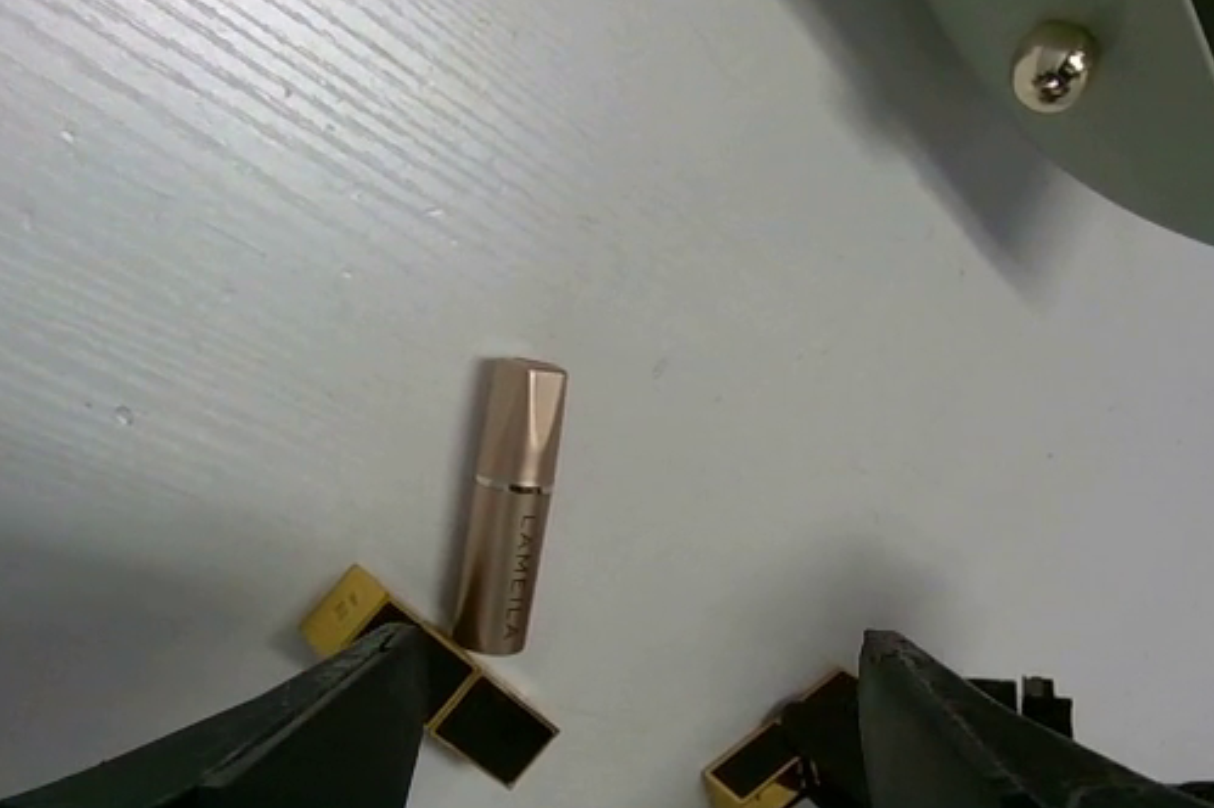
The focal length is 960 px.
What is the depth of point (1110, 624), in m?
0.517
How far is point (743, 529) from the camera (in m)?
0.328
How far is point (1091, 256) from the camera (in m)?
0.399
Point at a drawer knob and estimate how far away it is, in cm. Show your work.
Location: (1057, 57)
Opposite edges: (1018, 49), (1085, 83)
Apparent span = √((1085 − 1018)² + (83 − 49)²) = 75 px
Actual span ≈ 2.1 cm
Distance = focal length × actual span ÷ apparent span = 960 × 2.1 ÷ 75 = 26.9 cm
